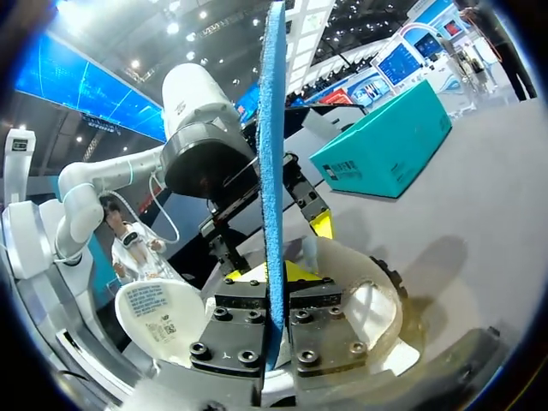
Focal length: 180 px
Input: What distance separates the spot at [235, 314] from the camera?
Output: 0.065 m.
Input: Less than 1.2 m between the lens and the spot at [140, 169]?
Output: Yes.
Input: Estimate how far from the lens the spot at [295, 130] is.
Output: 2.539 m.
